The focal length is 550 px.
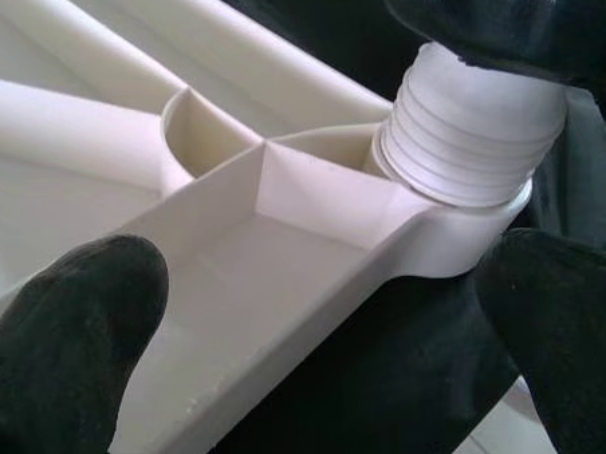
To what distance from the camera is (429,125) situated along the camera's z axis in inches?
7.48

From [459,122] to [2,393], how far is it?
15.8 cm

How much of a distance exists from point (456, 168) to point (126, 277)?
126 mm

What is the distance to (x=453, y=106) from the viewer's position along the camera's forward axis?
0.594 ft

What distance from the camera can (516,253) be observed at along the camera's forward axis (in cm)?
9.6

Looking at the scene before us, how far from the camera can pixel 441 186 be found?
183 millimetres

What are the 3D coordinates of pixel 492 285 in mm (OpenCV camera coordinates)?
(34, 11, 100)

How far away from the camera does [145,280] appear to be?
0.302 feet

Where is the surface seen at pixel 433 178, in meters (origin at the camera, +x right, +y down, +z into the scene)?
(0.043, -0.016, 0.184)

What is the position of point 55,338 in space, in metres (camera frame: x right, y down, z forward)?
(-0.031, 0.014, 0.066)

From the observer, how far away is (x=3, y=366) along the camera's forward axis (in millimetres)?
60

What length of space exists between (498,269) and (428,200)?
0.285 feet

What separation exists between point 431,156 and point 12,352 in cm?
14.0

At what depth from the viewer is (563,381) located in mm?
75

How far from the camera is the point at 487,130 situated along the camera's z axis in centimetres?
17.9

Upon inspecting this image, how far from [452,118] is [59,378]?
0.496ft

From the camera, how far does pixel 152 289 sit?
93 mm
